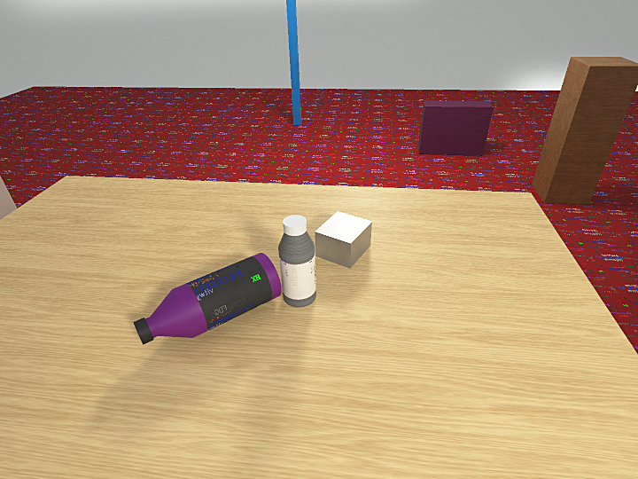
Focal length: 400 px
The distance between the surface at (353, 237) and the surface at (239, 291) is 20 cm.
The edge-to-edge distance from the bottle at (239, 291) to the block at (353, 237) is 10 cm.
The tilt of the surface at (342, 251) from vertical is 0 degrees.
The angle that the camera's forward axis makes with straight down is 56 degrees.
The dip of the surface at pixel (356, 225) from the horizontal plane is 0 degrees.
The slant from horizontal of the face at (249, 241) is 0 degrees.
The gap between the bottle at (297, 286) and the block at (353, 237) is 7 cm.
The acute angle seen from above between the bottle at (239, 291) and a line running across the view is 36 degrees.
